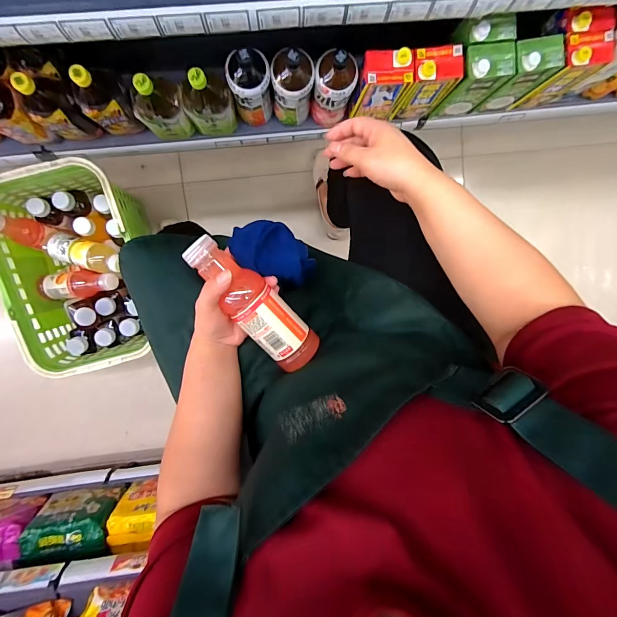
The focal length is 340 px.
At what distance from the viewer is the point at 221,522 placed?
223 mm

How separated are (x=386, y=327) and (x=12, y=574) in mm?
948

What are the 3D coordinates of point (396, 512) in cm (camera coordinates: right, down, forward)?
(5.6, 12.8, 21.4)

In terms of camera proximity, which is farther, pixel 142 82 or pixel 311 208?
pixel 311 208

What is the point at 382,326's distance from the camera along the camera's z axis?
0.451m

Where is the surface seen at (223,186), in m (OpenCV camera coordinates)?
(-0.238, -0.342, 0.951)

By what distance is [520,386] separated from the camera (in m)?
0.207

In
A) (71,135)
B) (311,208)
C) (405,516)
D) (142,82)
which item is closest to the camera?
(405,516)

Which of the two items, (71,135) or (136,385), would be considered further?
(136,385)

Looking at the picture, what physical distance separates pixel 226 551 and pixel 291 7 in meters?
0.642

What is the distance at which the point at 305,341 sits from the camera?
0.446 m

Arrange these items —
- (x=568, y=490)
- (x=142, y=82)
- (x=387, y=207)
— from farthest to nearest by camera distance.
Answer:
1. (x=142, y=82)
2. (x=387, y=207)
3. (x=568, y=490)

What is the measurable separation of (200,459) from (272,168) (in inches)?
30.88

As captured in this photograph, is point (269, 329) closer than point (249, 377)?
Yes

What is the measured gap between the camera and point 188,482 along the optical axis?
1.253ft

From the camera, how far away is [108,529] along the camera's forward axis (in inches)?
31.55

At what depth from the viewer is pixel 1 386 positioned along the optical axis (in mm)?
1152

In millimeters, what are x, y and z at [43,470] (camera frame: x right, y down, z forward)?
(-812, 496, 1047)

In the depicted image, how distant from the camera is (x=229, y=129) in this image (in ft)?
2.502

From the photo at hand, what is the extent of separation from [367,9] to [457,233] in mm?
389

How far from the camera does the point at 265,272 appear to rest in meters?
0.421

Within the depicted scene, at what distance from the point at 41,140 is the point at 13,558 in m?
0.971

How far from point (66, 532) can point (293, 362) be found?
783 mm
